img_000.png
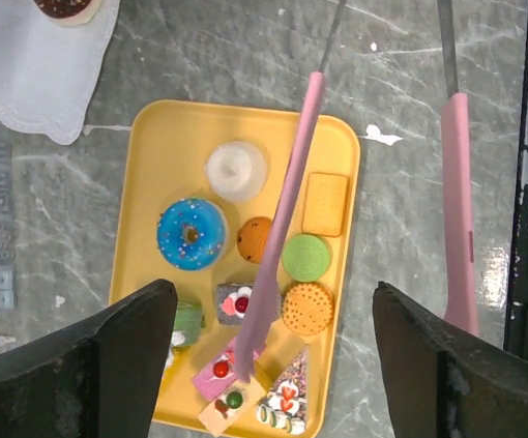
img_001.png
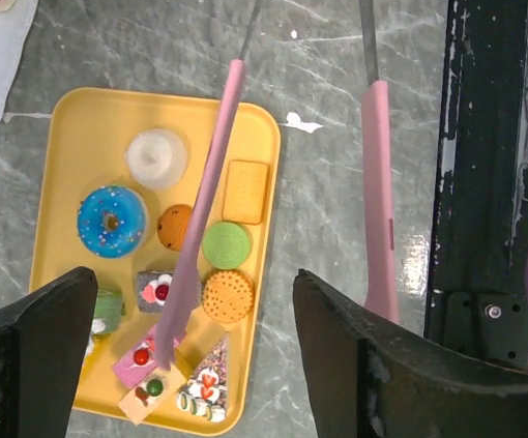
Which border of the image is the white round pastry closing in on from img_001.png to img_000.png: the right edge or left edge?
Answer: Right edge.
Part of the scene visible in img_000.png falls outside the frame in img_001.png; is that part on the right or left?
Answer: Left.
